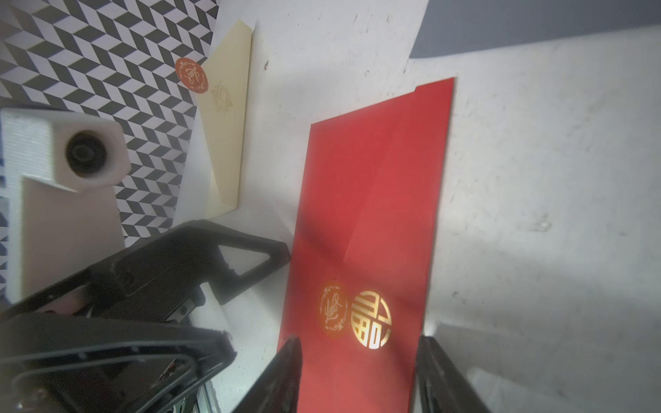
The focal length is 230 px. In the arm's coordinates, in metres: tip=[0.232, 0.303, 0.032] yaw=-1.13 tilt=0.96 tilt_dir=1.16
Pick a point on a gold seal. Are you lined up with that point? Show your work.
Gold seal: at (368, 303)
Going straight down, the gripper lands at: (379, 335)
Gap right in the picture ≈ -0.006 m
Gap up in the picture ≈ 0.013 m
Picture right, in the arm's axes = (cos(yaw), sin(yaw)) = (cos(-1.13), sin(-1.13)) = (0.427, -0.904)
Picture up, in the arm's axes = (-sin(yaw), cos(yaw)) = (0.904, 0.427)
Move = gap right × picture right + gap up × picture up = -0.006 × (0.427, -0.904) + 0.013 × (0.904, 0.427) = (0.009, 0.011) m
New position = tip + move = (0.232, 0.303) + (0.009, 0.011) = (0.241, 0.314) m
Length of the move = √(0.009² + 0.011²) = 0.014 m
Lined up (within 0.02 m)? 0.014 < 0.02, so yes
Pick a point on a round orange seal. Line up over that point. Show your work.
Round orange seal: at (191, 73)
Going straight down, the gripper lands at: (379, 335)
Gap right in the picture ≈ -0.171 m
Gap up in the picture ≈ 0.199 m
Picture right, in the arm's axes = (cos(yaw), sin(yaw)) = (cos(-1.13), sin(-1.13)) = (0.427, -0.904)
Picture up, in the arm's axes = (-sin(yaw), cos(yaw)) = (0.904, 0.427)
Move = gap right × picture right + gap up × picture up = -0.171 × (0.427, -0.904) + 0.199 × (0.904, 0.427) = (0.107, 0.240) m
New position = tip + move = (0.232, 0.303) + (0.107, 0.240) = (0.339, 0.543) m
Length of the move = √(0.107² + 0.240²) = 0.263 m
Already lined up (within 0.02 m)? 0.263 ≥ 0.02, so no
